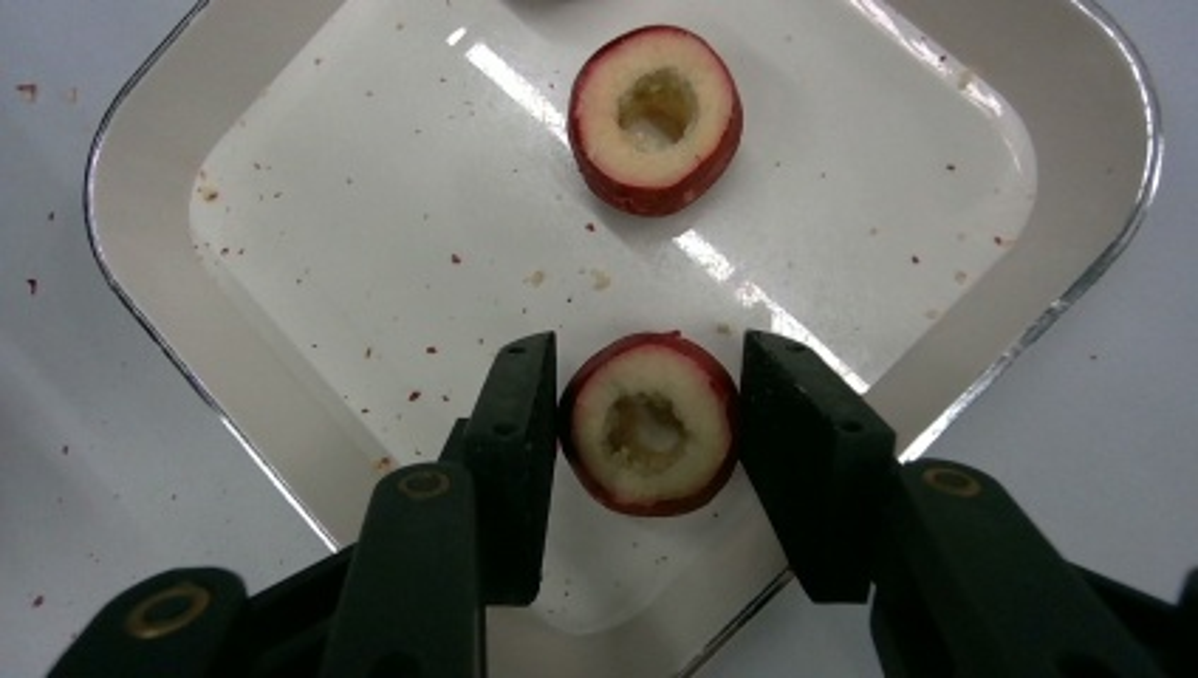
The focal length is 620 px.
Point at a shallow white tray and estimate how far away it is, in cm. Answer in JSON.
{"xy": [351, 224], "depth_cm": 12.8}
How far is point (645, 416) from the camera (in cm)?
8.7
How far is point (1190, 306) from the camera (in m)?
0.107
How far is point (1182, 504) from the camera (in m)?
0.105
